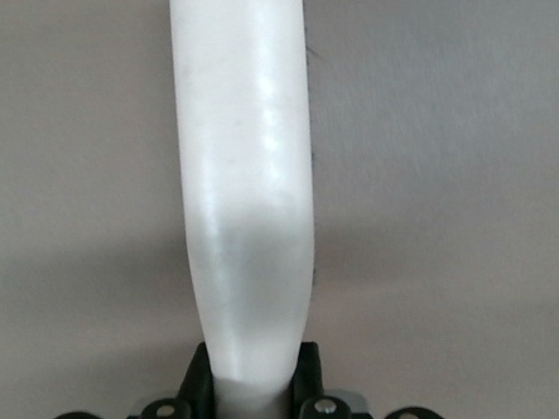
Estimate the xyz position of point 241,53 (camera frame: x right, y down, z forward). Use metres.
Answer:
(-0.010, -0.041, 0.126)

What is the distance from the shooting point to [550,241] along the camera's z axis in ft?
0.658

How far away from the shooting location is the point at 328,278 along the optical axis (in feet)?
0.686

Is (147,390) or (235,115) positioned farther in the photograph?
(147,390)

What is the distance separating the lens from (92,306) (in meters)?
0.218

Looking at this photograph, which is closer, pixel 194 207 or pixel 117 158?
pixel 194 207

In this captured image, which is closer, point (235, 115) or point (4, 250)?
point (235, 115)

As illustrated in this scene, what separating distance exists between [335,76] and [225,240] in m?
0.102

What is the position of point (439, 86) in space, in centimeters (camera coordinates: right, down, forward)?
(6.7, -5.1, 19.9)

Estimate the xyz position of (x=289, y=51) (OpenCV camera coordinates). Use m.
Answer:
(0.003, -0.043, 0.130)

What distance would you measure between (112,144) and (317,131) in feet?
0.290

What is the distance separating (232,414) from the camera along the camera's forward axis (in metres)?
0.139

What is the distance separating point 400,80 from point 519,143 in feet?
0.183

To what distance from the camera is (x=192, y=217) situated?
137mm

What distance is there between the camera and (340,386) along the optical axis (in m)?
0.212

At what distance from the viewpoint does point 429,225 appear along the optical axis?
204 millimetres

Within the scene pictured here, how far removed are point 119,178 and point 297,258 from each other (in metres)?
0.110

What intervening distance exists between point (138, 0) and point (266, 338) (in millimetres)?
154

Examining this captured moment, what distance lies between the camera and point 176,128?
0.688 ft

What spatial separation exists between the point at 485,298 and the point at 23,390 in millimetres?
208

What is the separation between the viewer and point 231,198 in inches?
5.17
